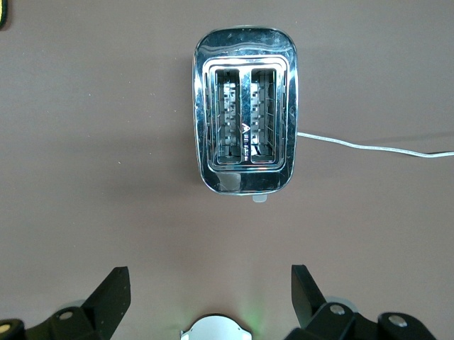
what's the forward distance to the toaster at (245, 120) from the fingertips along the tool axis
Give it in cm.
Estimated 25.7 cm.
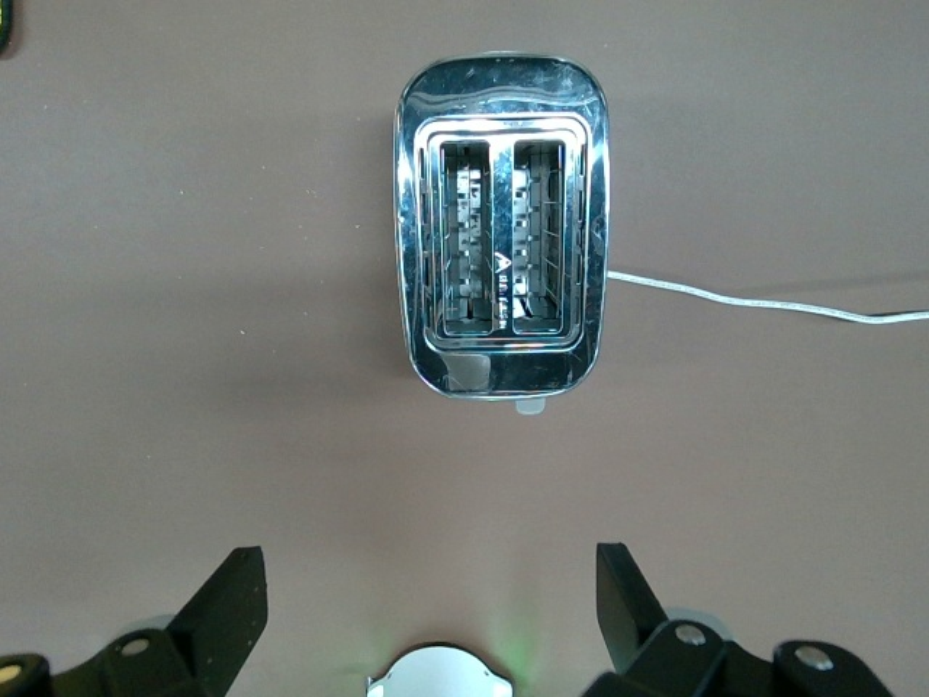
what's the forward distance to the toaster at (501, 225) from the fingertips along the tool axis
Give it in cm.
Estimated 25.5 cm.
